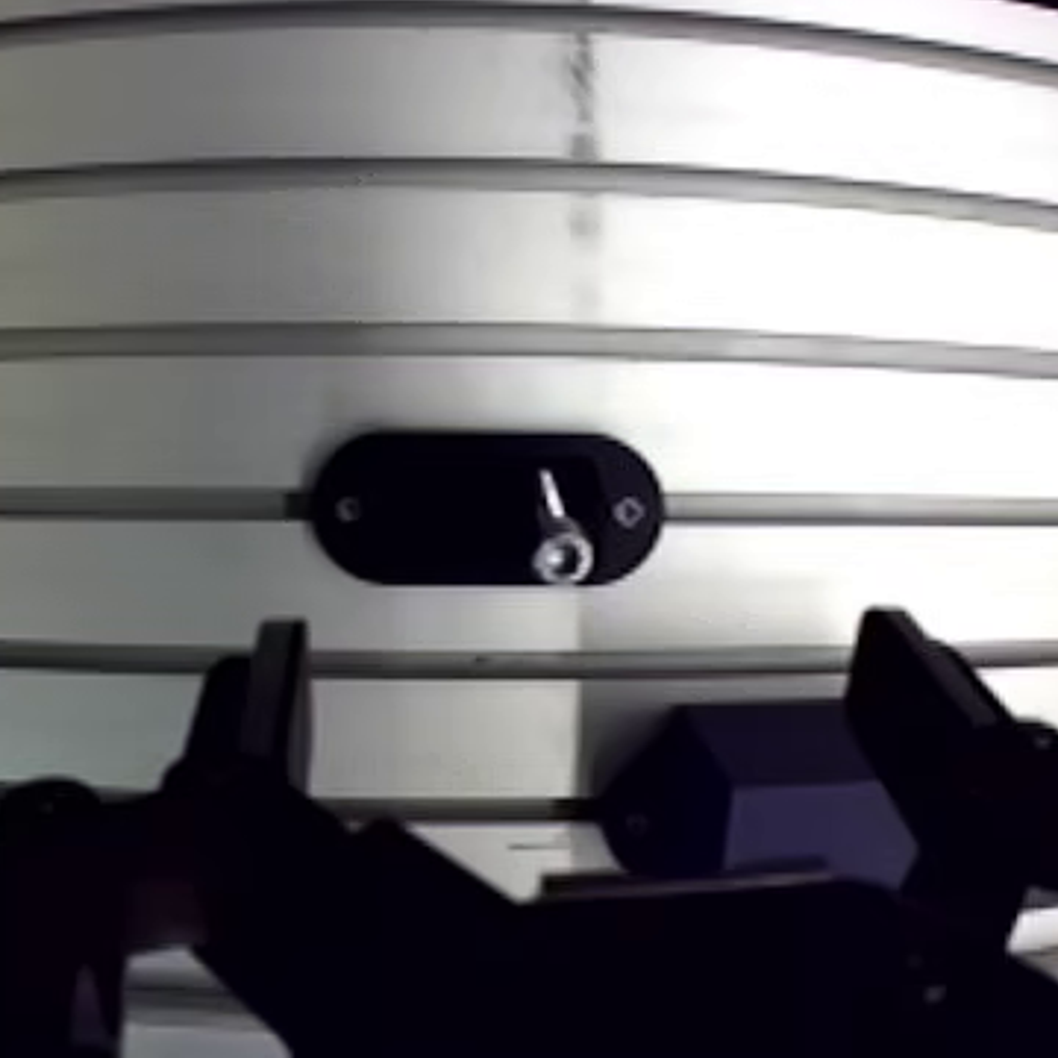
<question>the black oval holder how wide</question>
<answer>45 millimetres</answer>
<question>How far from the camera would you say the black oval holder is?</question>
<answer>330 millimetres</answer>
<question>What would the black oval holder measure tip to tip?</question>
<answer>109 millimetres</answer>
